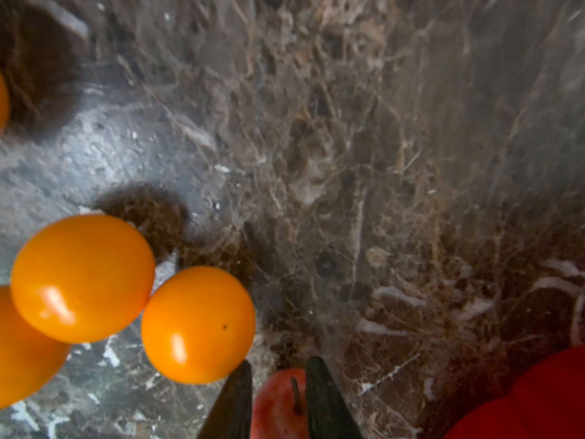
1. Compute the distance from the fingertips to the small pink-red peach-like fruit at (x=275, y=413).
0.011 meters
